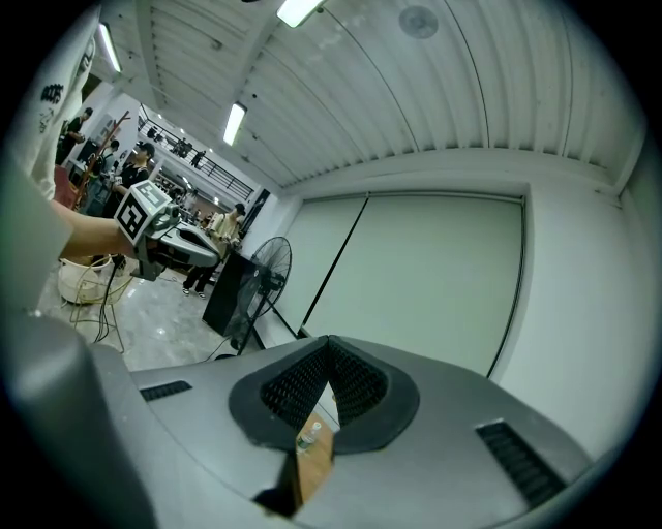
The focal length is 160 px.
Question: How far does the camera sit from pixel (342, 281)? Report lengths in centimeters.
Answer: About 171.2 cm from the camera.

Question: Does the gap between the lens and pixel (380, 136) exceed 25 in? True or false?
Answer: True.

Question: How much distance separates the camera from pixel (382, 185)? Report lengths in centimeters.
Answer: 174.3 cm, roughly.

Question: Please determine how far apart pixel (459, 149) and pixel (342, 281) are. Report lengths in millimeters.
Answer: 1796 mm

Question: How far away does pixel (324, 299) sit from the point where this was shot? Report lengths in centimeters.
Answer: It's 177.7 cm away.

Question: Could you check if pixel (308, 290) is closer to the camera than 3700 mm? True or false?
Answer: True.

